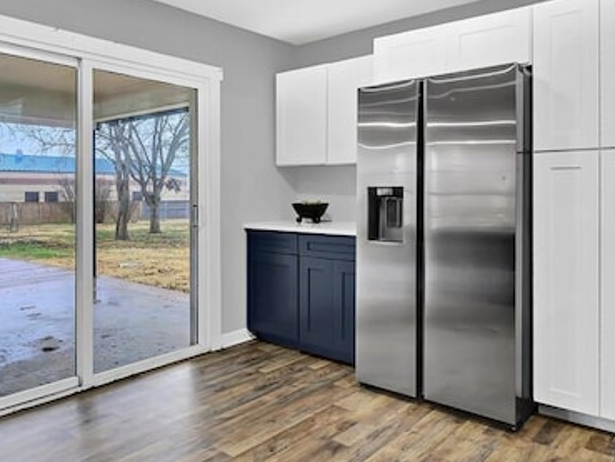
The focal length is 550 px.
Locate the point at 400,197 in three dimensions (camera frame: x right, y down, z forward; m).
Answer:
(0.56, -0.20, 3.31)

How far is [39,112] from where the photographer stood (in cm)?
322

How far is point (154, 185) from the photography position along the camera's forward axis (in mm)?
3875

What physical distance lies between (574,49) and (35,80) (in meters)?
2.95

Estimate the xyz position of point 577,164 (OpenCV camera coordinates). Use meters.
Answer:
(1.35, -0.33, 2.75)

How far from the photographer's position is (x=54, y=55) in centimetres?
323

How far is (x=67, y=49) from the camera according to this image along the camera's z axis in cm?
324

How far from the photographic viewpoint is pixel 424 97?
10.0 ft

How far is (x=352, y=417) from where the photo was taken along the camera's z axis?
2.95 meters

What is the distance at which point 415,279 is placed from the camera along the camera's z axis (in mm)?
3128

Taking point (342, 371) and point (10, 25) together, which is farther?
point (342, 371)

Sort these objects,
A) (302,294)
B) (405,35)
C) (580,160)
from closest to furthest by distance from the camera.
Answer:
(580,160) → (405,35) → (302,294)

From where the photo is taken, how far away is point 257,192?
453 centimetres

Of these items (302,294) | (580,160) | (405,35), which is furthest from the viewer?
(302,294)

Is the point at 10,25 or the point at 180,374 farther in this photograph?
the point at 180,374

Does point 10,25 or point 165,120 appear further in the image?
point 165,120

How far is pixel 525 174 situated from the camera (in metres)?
2.88

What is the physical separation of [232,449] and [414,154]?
1.83m

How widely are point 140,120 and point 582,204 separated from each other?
9.20 ft

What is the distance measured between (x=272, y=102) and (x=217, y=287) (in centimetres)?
162

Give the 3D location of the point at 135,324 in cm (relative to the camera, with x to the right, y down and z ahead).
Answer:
(-123, 67, 389)

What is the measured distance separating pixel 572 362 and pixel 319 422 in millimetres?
1342

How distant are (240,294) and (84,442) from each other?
1.95 m
